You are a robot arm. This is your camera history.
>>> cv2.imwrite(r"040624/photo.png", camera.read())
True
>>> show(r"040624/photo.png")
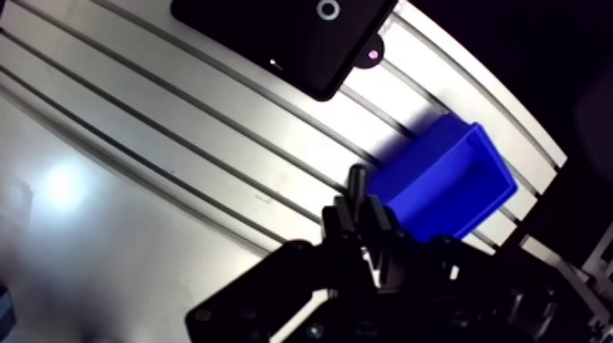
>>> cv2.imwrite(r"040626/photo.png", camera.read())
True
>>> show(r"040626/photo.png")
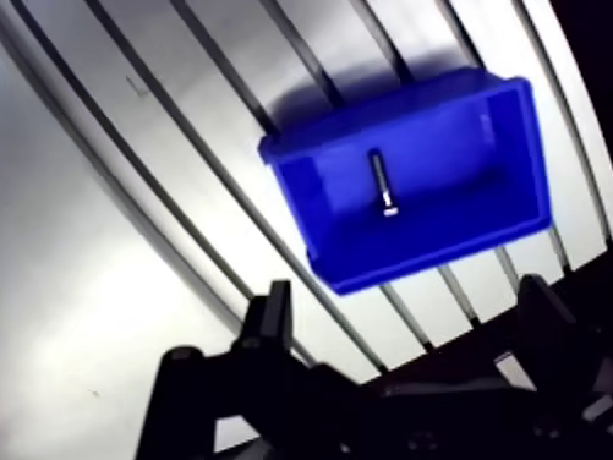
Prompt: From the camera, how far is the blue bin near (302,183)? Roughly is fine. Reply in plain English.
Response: In camera coordinates, the blue bin near (302,183) has a depth of 32 cm.

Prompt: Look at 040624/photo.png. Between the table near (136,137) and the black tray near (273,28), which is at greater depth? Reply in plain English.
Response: From the camera's viewpoint, the farther of the table near (136,137) and the black tray near (273,28) is the table.

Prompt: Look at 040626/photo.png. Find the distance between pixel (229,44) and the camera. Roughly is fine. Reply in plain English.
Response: The distance between the camera and pixel (229,44) comes out to 30 cm.

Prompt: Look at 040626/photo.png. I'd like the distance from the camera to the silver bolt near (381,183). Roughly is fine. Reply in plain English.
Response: The silver bolt near (381,183) has a depth from the camera of 33 cm.

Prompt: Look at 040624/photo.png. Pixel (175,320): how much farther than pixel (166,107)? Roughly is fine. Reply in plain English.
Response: Subtracting the depth of pixel (166,107) from that of pixel (175,320) gives 12 cm.

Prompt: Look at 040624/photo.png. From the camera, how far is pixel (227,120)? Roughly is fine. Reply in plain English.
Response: Pixel (227,120) is at a depth of 39 cm.

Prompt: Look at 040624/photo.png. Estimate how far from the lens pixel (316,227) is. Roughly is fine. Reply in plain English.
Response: Measured from the camera, pixel (316,227) is 44 cm away.

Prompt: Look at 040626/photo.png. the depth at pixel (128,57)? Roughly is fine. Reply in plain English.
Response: Measured from the camera, pixel (128,57) is 31 cm away.

